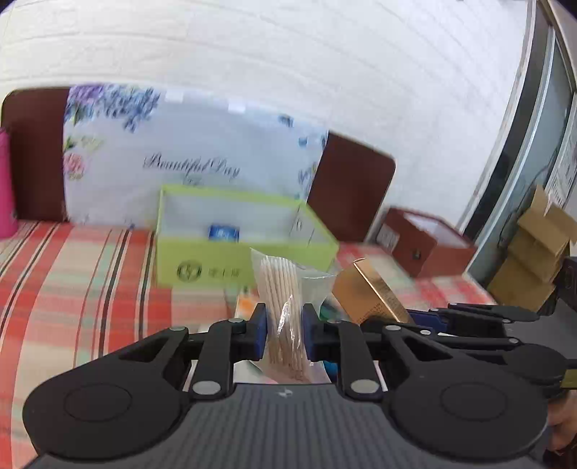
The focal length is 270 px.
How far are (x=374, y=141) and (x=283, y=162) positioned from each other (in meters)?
0.231

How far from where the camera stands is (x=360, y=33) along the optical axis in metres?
0.395

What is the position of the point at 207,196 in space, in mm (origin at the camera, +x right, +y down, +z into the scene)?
(-138, -87, 465)

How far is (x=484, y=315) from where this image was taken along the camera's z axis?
175 millimetres

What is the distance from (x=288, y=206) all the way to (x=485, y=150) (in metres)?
0.767

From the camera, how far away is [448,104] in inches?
21.88

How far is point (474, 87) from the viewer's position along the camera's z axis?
54.5 cm

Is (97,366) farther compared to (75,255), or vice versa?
(75,255)

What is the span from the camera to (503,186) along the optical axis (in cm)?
90.6

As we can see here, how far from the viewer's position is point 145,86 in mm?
338

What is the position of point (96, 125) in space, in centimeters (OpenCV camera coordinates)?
(-30.5, -19.3, 32.5)

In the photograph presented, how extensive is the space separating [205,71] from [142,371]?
1.490ft

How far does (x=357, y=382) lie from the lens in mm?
62

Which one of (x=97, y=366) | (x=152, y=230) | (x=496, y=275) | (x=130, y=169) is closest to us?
(x=97, y=366)

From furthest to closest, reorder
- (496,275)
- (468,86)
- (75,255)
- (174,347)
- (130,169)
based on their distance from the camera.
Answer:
(496,275) > (468,86) > (130,169) > (75,255) > (174,347)

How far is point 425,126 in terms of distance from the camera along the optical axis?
578 millimetres

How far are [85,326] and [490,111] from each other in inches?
45.19

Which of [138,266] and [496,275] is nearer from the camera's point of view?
[138,266]

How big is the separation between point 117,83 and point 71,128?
0.348ft

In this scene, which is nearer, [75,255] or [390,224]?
[75,255]

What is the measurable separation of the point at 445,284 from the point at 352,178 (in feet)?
1.303

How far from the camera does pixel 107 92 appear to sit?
0.307 m

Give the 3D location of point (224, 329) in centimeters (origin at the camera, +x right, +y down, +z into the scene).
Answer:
(-2.3, 3.3, 9.8)
